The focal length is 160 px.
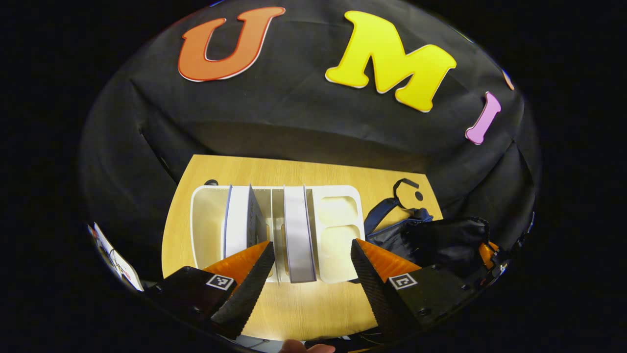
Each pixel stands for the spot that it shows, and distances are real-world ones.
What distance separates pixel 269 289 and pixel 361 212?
1.062 ft

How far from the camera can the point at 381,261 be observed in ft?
0.316

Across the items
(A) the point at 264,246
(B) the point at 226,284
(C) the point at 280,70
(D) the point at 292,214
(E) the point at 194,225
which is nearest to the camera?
(B) the point at 226,284

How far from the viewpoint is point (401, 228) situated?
1.327ft

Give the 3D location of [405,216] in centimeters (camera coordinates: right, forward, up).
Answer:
(34.4, 48.7, -16.1)

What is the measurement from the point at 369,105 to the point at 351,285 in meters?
0.564

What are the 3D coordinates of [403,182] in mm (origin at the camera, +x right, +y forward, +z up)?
(405, 610, -17)

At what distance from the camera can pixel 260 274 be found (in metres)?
0.098

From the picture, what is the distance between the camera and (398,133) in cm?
43.0

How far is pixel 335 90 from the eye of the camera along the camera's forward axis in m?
0.313

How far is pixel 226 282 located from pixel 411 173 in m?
0.814

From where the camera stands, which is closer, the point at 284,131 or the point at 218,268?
the point at 218,268

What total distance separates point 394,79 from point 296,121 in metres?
0.290

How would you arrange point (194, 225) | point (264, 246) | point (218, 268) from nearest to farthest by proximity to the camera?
point (218, 268), point (264, 246), point (194, 225)

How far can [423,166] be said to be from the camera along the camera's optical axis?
0.611 m

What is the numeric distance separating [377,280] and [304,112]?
40.4cm

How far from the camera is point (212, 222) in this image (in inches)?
12.03

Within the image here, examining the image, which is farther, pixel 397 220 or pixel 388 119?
pixel 397 220

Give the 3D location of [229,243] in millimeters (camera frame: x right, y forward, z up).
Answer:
(-107, 161, -94)

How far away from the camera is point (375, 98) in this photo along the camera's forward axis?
323 mm

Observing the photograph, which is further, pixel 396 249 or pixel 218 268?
pixel 396 249

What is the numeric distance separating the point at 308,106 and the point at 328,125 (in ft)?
0.282

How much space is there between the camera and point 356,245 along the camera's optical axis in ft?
0.436
